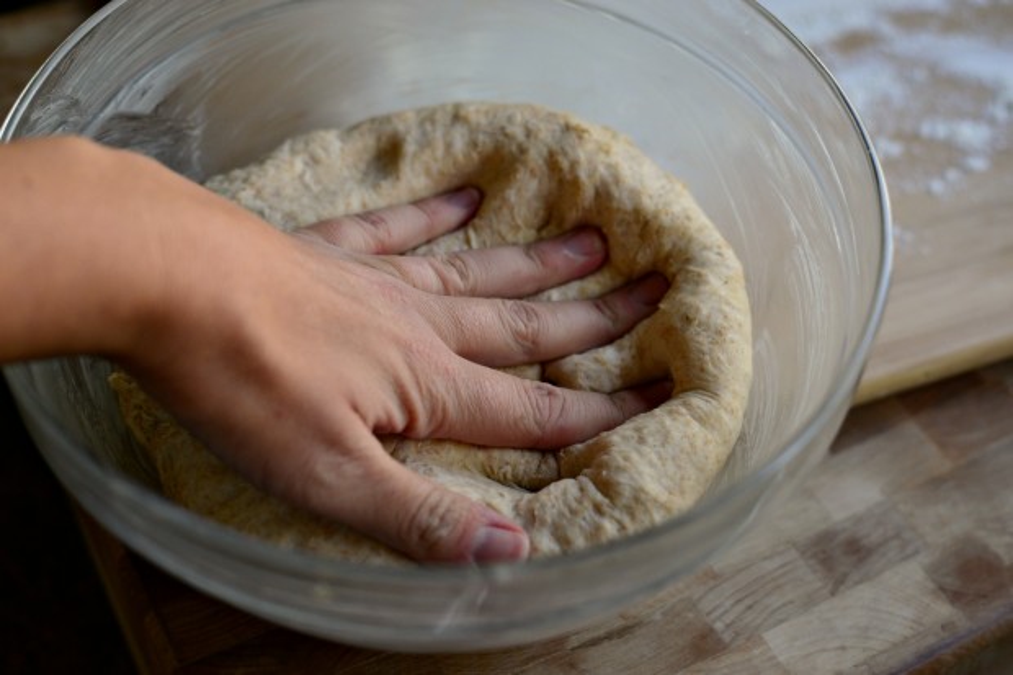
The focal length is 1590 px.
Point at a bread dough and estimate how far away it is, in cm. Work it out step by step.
Location: (518, 211)
Edge pixels: (116, 378), (749, 339)
Size in the image = sqrt((749 - 116)**2 + (378 - 339)**2) = 634 px
True size ~ 19.0 cm
Depth = focal length * true size / size in the image = 1590 * 19.0 / 634 = 47.6 cm
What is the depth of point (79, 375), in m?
0.453
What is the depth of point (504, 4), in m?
0.542
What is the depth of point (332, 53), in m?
0.553
